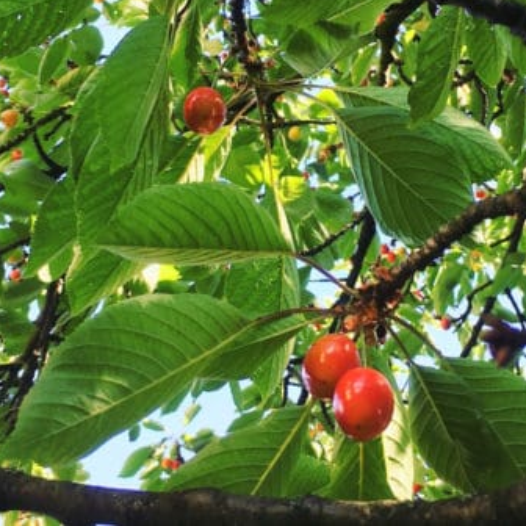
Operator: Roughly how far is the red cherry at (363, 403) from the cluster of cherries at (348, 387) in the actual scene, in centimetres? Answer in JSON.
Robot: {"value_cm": 0.8}
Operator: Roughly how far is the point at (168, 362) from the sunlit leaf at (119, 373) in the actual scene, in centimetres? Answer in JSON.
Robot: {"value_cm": 1.5}
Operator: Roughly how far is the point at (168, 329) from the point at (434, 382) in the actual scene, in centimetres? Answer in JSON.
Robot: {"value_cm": 8.8}
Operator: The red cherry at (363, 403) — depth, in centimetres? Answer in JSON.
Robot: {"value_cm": 37.7}
